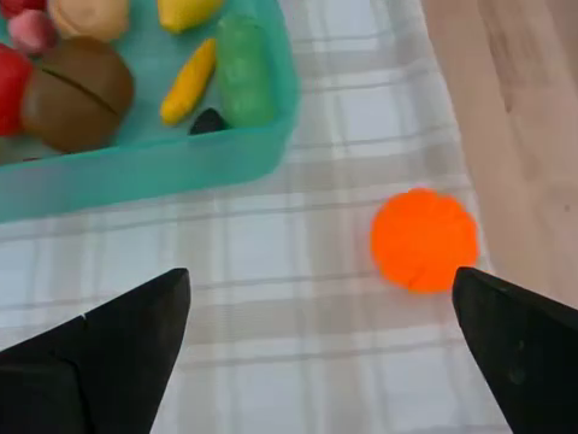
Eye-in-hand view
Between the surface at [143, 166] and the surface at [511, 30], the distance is 0.264m.
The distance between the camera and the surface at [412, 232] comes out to 0.186m.
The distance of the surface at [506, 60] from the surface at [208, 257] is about 0.235m.
